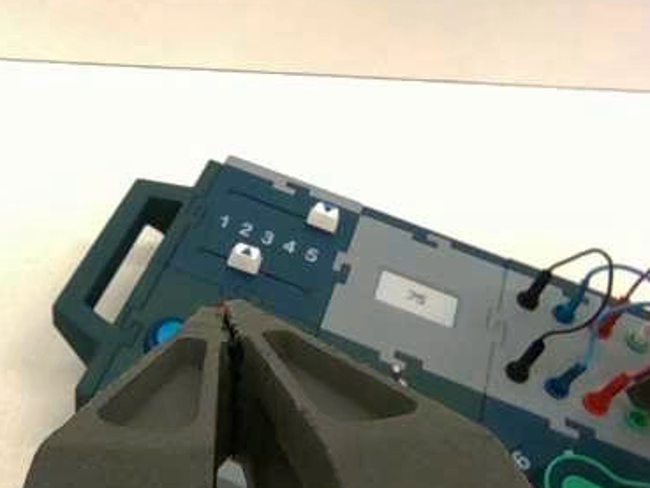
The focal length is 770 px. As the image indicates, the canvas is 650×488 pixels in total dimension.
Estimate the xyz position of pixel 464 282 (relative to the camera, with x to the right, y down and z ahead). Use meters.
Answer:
(0.086, 0.024, 0.518)

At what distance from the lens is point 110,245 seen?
1.528ft

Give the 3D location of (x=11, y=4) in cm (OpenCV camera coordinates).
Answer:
(-27.6, -21.3, 63.1)

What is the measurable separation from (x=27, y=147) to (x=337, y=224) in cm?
28.2

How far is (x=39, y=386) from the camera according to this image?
488 millimetres

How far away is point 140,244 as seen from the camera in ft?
1.849

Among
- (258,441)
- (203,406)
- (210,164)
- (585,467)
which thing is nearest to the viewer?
(203,406)

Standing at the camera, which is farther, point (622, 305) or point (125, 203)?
point (622, 305)

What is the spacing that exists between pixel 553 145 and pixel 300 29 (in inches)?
10.40

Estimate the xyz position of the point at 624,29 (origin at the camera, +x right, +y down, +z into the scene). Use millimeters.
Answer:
(280, -207, 784)

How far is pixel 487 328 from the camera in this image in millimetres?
499

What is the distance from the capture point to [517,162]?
74.1cm

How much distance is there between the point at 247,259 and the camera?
0.477 meters

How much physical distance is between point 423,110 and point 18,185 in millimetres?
390

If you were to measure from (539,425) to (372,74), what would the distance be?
41.4 centimetres

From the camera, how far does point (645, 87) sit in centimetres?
85.1

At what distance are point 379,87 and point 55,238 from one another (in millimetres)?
361

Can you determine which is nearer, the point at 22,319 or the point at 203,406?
the point at 203,406

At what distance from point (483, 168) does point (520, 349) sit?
268 millimetres

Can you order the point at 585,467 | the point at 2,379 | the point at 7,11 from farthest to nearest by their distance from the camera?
the point at 7,11 → the point at 2,379 → the point at 585,467

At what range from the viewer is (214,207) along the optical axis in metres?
0.505

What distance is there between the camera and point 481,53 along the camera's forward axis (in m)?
0.774

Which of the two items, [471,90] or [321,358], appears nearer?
[321,358]
